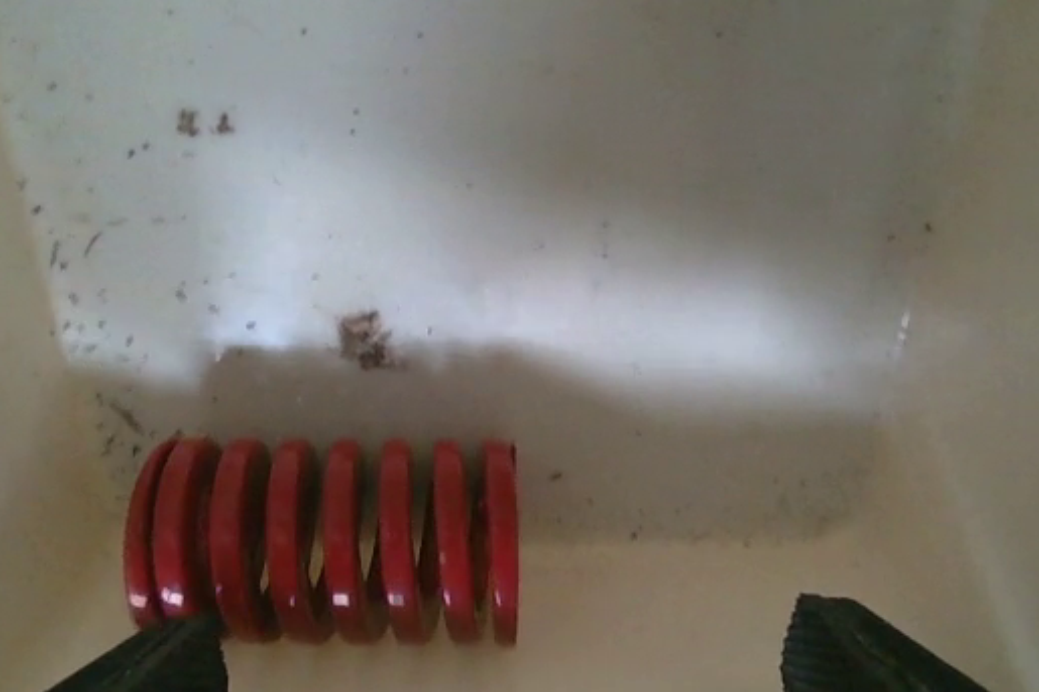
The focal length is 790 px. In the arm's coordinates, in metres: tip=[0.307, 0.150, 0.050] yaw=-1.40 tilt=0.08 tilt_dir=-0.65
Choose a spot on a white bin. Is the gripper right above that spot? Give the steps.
White bin: at (452, 136)
Spot straight below the gripper: (485, 545)
Error right in the picture ≈ -0.003 m
Error up in the picture ≈ 0.056 m
Picture right, in the arm's axes = (cos(yaw), sin(yaw)) = (cos(-1.40), sin(-1.40)) = (0.170, -0.985)
Picture up, in the arm's axes = (-sin(yaw), cos(yaw)) = (0.985, 0.170)
Move = error right * picture right + error up * picture up = -0.003 * (0.170, -0.985) + 0.056 * (0.985, 0.170) = (0.055, 0.012) m
Target = tip + move = (0.307, 0.150) + (0.055, 0.012) = (0.362, 0.162) m
Length of the move = sqrt(0.055^2 + 0.012^2) = 0.056 m
Lined up (within 0.02 m)? 0.056 >= 0.02, so no
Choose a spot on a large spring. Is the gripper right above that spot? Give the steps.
Large spring: at (325, 539)
Spot straight below the gripper: (485, 545)
Error right in the picture ≈ -0.024 m
Error up in the picture ≈ 0.000 m
Picture right, in the arm's axes = (cos(yaw), sin(yaw)) = (cos(-1.40), sin(-1.40)) = (0.170, -0.985)
Picture up, in the arm's axes = (-sin(yaw), cos(yaw)) = (0.985, 0.170)
Move = error right * picture right + error up * picture up = -0.024 * (0.170, -0.985) + 0.000 * (0.985, 0.170) = (-0.004, 0.024) m
Target = tip + move = (0.307, 0.150) + (-0.004, 0.024) = (0.303, 0.174) m
Length of the move = sqrt((-0.004)^2 + 0.024^2) = 0.024 m
Lined up (within 0.02 m)? 0.024 >= 0.02, so no
